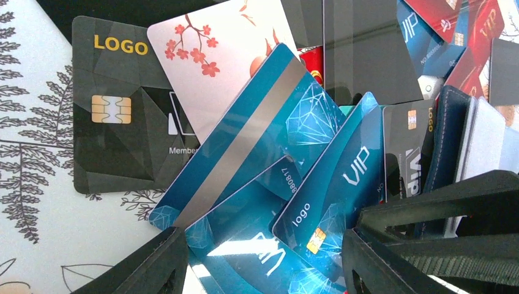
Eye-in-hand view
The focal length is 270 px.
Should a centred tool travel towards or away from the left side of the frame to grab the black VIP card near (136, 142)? towards
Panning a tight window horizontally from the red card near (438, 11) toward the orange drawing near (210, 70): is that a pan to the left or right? left
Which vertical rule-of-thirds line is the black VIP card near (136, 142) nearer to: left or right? left
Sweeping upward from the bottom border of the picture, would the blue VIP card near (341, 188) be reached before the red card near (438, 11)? yes
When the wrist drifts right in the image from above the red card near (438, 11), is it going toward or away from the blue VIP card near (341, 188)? away from
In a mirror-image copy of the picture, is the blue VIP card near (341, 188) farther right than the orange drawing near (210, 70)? no
